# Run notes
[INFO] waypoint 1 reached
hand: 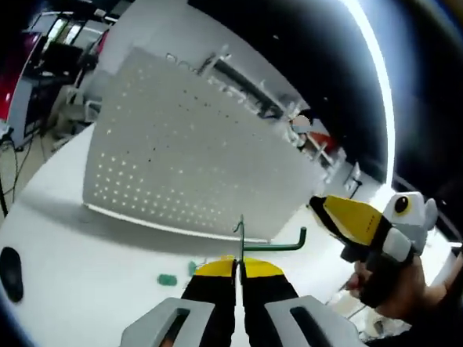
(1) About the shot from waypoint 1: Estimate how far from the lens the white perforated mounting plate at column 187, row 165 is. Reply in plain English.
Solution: Looks like 35.8 cm.
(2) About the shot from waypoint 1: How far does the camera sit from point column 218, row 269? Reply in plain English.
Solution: Somewhere near 8.6 cm.
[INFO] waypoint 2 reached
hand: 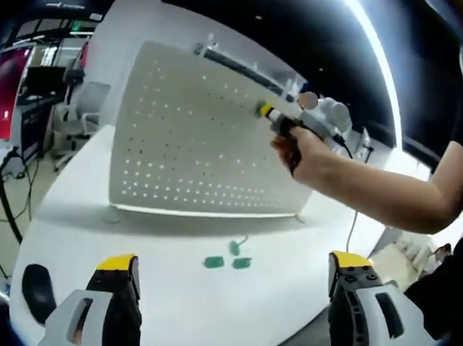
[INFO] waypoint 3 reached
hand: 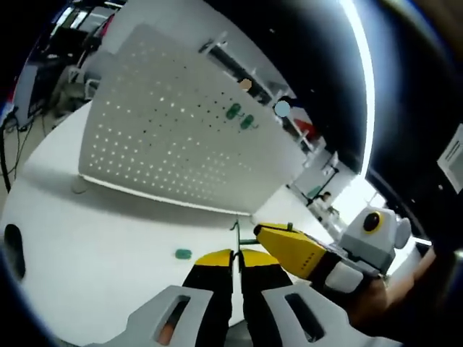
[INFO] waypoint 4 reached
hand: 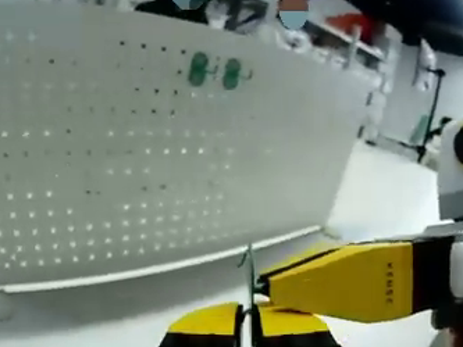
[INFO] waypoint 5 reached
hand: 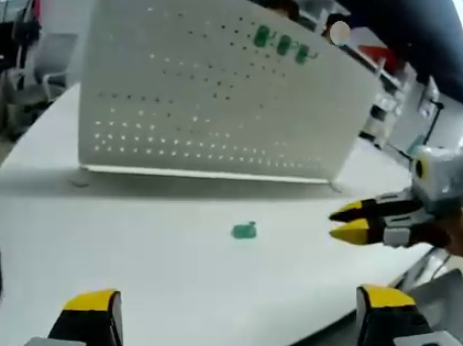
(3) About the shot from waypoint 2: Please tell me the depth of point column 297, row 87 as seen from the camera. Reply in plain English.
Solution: Somewhere near 272.2 cm.
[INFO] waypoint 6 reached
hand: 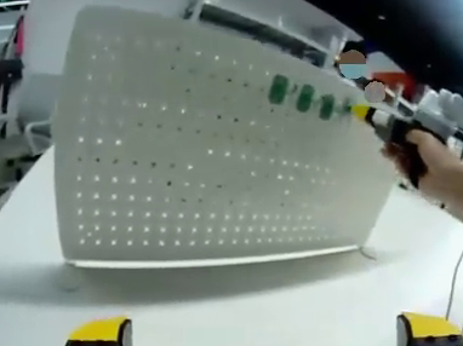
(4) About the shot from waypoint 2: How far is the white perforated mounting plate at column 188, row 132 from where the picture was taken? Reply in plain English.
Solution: Its depth is about 34.2 cm.
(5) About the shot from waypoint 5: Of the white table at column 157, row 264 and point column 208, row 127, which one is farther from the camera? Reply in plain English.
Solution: I think point column 208, row 127.
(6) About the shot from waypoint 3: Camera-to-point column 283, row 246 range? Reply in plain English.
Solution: Somewhere near 8.7 cm.
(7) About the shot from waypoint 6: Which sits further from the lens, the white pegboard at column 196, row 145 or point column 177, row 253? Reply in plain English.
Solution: Point column 177, row 253, by depth.
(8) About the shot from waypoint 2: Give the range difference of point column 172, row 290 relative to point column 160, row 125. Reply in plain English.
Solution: -8.2 cm, approximately.
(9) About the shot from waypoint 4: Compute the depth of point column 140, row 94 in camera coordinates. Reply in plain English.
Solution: 32.9 cm from the camera.
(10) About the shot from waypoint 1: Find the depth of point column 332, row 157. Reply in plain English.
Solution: 426.7 cm from the camera.
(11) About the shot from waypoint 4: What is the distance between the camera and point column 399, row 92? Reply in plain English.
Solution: Roughly 455.4 cm from the viewpoint.
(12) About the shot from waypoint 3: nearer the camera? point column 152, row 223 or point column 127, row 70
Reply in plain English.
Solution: Point column 127, row 70 is in front.
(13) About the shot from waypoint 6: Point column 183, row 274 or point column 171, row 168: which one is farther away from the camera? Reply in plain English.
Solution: Point column 183, row 274 is further away.
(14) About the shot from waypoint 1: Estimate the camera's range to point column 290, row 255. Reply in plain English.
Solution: About 66.1 cm.
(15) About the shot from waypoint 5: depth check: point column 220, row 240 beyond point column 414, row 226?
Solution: Yes
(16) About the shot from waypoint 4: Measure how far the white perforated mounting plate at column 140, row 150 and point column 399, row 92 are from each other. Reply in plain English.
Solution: Estimated: 542.2 cm.
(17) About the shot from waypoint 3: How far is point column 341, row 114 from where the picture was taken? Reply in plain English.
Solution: That's 276.4 cm.
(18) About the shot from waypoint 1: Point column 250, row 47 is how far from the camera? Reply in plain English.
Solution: Around 240.2 cm.
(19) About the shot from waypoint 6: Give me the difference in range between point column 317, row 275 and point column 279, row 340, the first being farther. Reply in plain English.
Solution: The gap is 17.3 cm.
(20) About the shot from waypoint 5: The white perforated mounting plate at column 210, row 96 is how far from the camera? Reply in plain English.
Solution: 41.9 cm or so.
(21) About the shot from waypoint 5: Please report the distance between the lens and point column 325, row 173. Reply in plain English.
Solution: Around 68.2 cm.
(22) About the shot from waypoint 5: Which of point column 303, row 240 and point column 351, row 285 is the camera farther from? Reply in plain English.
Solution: Farther: point column 303, row 240
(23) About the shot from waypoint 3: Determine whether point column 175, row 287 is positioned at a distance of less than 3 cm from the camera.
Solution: No
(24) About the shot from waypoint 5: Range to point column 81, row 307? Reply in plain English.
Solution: Somewhere near 7.2 cm.
